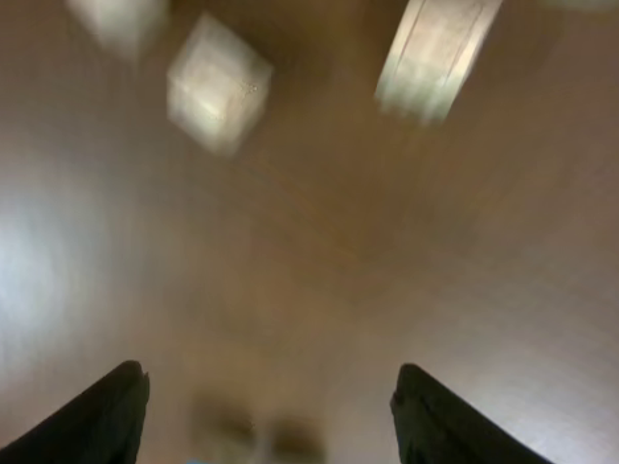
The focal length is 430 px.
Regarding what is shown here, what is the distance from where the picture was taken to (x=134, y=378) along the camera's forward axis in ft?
0.278

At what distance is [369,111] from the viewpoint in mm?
197

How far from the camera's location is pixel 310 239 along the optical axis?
0.690 feet

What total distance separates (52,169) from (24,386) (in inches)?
5.45

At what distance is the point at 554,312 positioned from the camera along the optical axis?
20.1 cm

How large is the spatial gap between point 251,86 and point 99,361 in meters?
0.178

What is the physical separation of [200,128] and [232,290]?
8.3cm

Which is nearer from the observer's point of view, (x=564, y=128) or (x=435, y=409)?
(x=435, y=409)

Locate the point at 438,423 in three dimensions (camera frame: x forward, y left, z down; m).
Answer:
(0.074, -0.021, 0.032)

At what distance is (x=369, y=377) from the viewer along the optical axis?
0.217m

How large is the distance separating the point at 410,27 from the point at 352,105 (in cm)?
4.5

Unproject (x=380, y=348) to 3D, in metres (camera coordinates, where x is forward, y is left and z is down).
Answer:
(0.214, -0.034, 0.057)

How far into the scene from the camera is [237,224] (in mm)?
214

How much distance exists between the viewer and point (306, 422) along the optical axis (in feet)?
0.741

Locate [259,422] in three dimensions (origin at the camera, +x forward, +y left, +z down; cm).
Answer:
(23.0, 2.7, 10.3)

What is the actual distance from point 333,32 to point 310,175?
0.212ft

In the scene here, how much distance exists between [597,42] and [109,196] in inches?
9.17

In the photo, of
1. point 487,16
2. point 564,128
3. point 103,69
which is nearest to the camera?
point 487,16

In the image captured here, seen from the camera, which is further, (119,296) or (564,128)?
(119,296)

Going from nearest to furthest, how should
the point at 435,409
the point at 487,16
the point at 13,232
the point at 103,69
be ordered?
the point at 435,409
the point at 487,16
the point at 103,69
the point at 13,232

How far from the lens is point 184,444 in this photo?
0.239 metres

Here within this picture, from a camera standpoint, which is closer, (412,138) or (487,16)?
(487,16)

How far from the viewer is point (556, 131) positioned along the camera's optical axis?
0.189 meters
